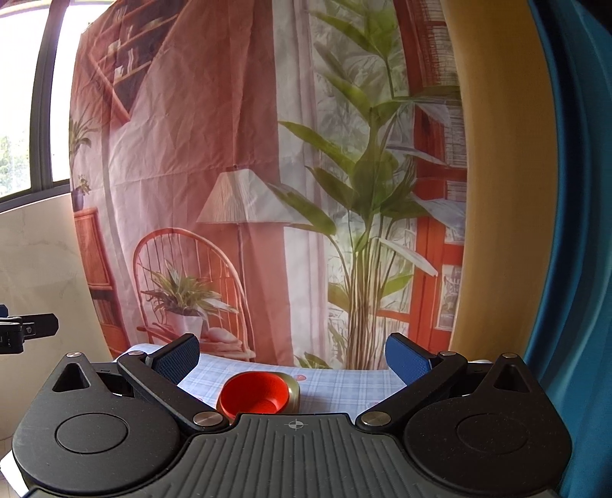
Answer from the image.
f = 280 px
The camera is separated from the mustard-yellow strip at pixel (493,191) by 47 cm.
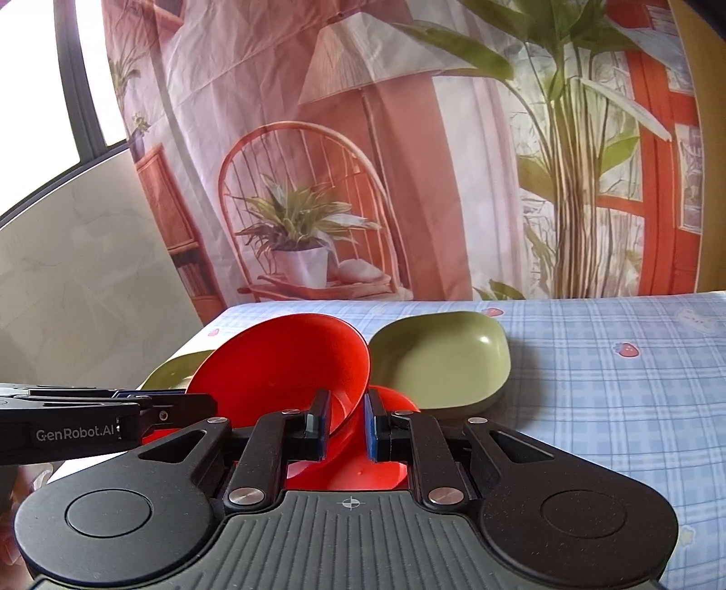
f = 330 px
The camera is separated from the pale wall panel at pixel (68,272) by 84 cm.
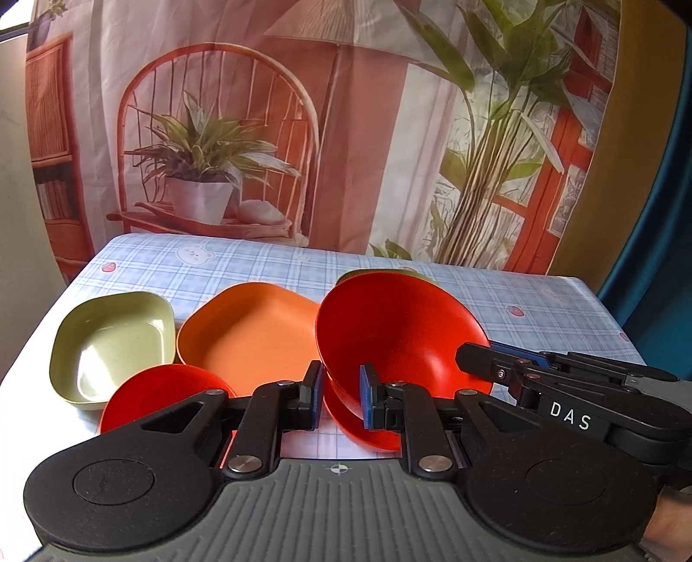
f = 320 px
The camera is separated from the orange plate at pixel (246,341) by 34 cm.
